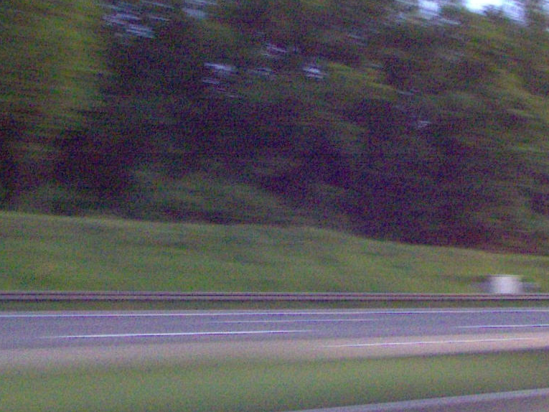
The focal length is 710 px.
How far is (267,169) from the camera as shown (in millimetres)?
43464

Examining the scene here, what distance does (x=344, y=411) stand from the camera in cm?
354

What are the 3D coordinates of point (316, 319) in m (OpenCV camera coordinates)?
(1.44, 3.76, 24.18)

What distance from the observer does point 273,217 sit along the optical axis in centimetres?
4298

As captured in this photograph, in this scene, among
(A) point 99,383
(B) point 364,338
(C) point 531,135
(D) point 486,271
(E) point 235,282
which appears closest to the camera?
(A) point 99,383

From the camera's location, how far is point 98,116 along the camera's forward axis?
48.9m

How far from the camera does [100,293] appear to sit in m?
27.4

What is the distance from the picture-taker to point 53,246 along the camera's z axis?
3158 centimetres

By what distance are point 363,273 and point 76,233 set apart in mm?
13876

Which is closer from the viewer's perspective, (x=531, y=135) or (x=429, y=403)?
(x=429, y=403)

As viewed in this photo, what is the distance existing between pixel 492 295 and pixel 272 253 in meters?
11.6

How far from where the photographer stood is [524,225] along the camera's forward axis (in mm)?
51762

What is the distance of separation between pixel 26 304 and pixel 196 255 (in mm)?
9171

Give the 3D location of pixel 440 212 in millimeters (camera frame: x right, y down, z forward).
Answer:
(11238, 404, 47210)

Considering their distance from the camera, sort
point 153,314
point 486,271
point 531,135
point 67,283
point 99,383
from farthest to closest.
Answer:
point 531,135
point 486,271
point 67,283
point 153,314
point 99,383

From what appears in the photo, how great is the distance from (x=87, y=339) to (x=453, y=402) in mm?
13209

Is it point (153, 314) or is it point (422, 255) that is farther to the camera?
point (422, 255)

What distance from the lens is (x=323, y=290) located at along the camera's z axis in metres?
32.2

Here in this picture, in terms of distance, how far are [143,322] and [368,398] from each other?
18042mm

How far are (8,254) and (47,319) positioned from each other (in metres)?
9.14

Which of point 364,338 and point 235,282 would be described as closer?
point 364,338

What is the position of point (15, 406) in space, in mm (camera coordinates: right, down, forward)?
(-1141, 856, 3163)

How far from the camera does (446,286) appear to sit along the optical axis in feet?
122
